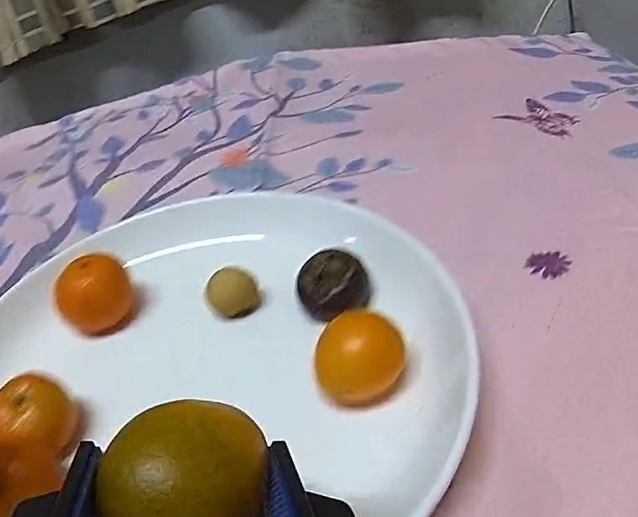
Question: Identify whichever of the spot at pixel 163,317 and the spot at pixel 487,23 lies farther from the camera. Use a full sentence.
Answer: Between the spot at pixel 163,317 and the spot at pixel 487,23, the object deeper in the scene is the spot at pixel 487,23.

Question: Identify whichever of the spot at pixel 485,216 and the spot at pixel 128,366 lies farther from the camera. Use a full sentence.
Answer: Between the spot at pixel 485,216 and the spot at pixel 128,366, the object deeper in the scene is the spot at pixel 485,216.

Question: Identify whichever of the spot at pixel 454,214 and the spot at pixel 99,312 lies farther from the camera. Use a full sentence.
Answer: Between the spot at pixel 454,214 and the spot at pixel 99,312, the object deeper in the scene is the spot at pixel 454,214.

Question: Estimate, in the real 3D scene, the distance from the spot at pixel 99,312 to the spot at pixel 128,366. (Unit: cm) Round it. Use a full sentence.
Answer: From the spot at pixel 99,312 to the spot at pixel 128,366 it is 3 cm.

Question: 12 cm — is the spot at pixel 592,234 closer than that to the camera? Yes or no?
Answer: No

